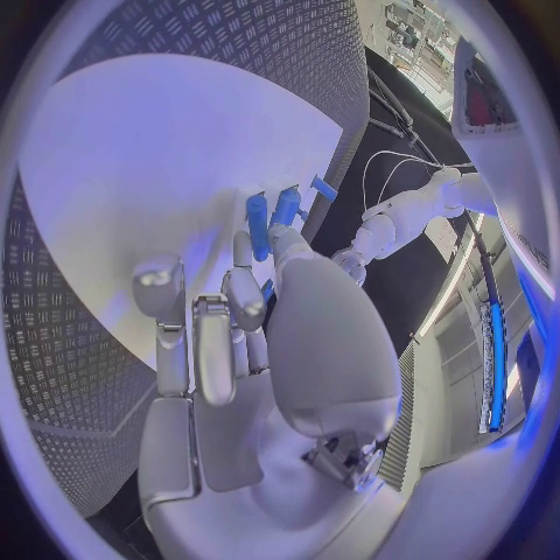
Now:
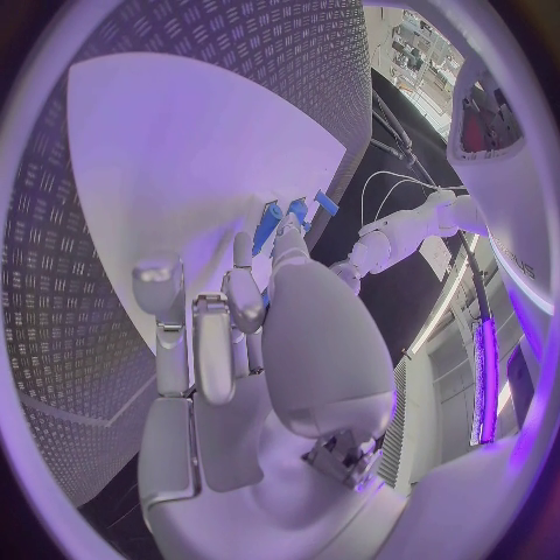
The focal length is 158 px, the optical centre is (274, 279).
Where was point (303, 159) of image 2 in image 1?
[294, 143]
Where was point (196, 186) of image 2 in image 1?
[163, 192]
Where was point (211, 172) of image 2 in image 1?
[179, 173]
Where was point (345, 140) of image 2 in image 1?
[342, 121]
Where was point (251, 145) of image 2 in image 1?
[225, 134]
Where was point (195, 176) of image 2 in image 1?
[160, 182]
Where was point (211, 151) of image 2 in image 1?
[175, 149]
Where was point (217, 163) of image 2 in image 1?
[185, 162]
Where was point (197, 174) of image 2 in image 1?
[162, 179]
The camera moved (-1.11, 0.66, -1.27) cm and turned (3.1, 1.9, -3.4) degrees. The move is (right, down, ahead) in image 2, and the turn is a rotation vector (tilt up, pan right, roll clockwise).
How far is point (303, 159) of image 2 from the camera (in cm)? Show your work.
Same point in image 1: (294, 143)
Lens distortion: too large to triangulate
Depth ≈ 15.3 cm
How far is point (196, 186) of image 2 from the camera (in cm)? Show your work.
Same point in image 1: (163, 192)
Lens distortion: too large to triangulate
Depth ≈ 7.2 cm
